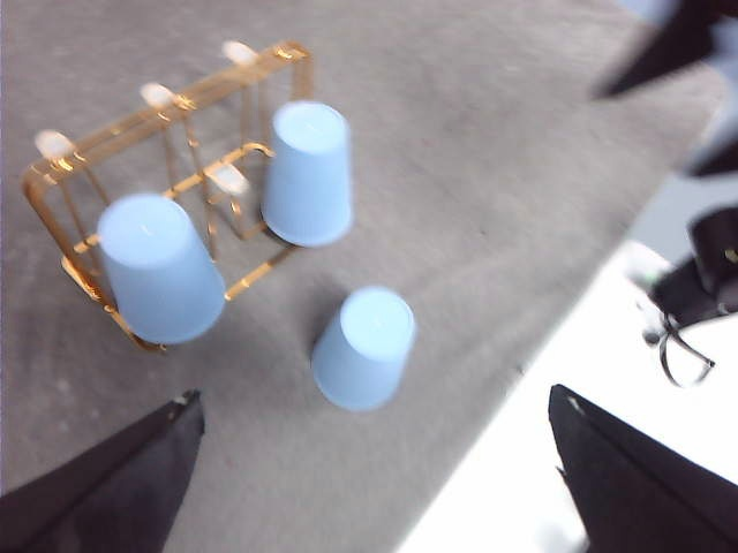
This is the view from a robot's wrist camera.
The side offset from the fingertips to the free cup located at (366, 349) works out to 9 mm to the left.
The side offset from the fingertips to the rack located at (69, 247) works out to 227 mm to the left.
The axial distance from the jaws to the free cup located at (366, 349) is 218 mm.
Moving straight along its axis, the tool tip reaches the level of the rack located at (69, 247) after 264 mm.
